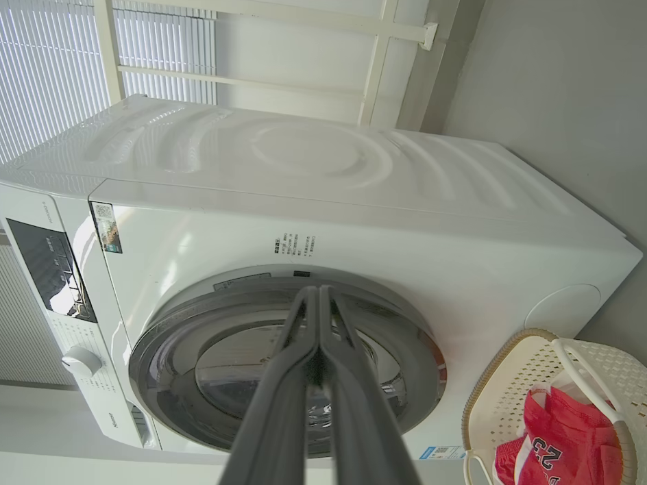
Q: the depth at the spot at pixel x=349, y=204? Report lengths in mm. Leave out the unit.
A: 436
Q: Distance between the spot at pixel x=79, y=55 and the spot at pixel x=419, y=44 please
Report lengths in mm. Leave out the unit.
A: 1172
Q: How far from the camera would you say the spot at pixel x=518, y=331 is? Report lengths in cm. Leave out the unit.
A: 47.9
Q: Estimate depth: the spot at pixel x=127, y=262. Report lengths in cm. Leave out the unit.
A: 41.9
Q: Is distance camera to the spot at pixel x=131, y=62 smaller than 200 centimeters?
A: Yes.
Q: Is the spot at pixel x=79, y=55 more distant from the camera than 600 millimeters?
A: Yes.
